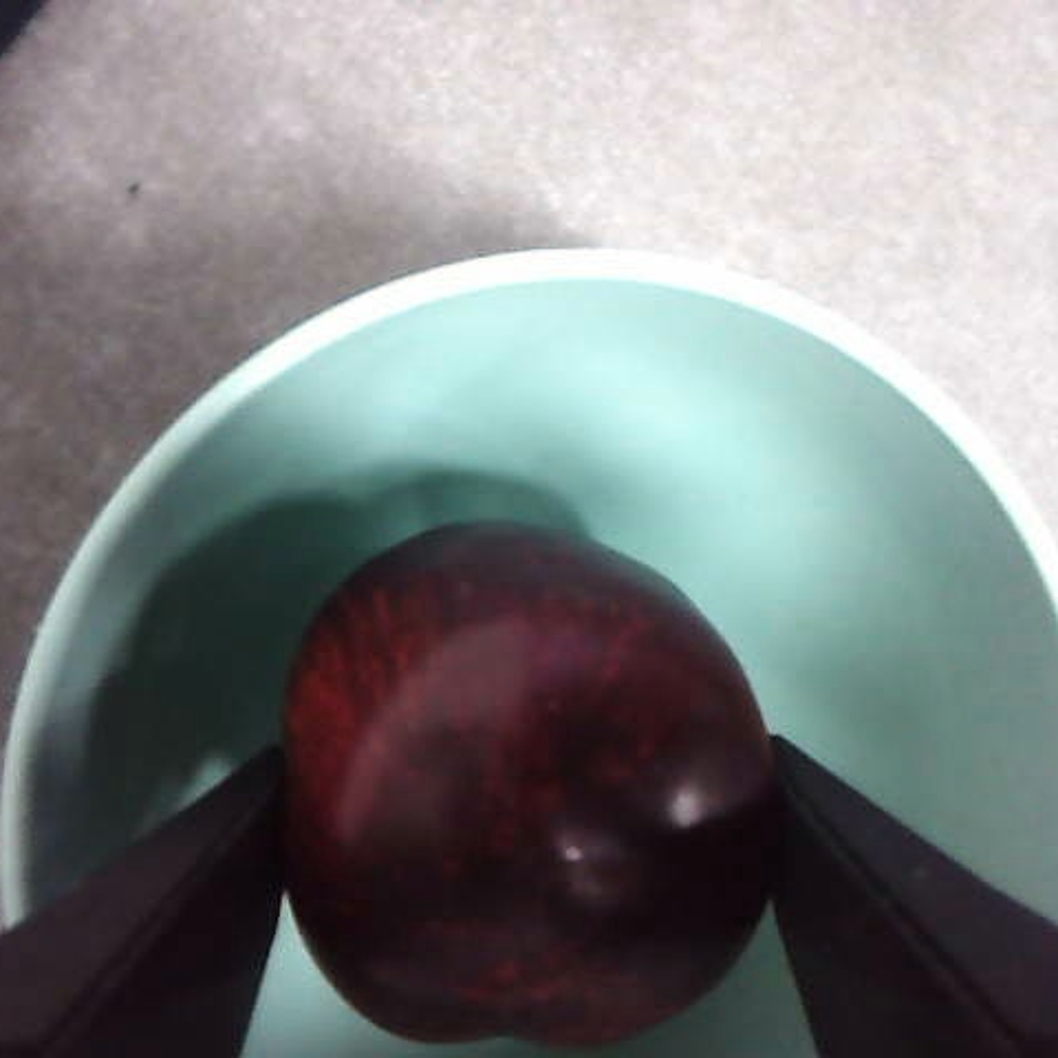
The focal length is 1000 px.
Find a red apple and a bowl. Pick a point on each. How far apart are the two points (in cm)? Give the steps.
Red apple: at (530, 825), depth ~ 10.0 cm
Bowl: at (673, 408), depth ~ 14.1 cm
Difference across the image ~ 5.1 cm
Depth difference = 14.1 - 10.0 = 4.1 cm
Distance = sqrt(difference across the image**2 + depth difference**2) = sqrt(5.1**2 + 4.1**2) = 6.5 cm
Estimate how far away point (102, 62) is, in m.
0.158
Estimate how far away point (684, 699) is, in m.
0.109
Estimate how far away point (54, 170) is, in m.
0.156
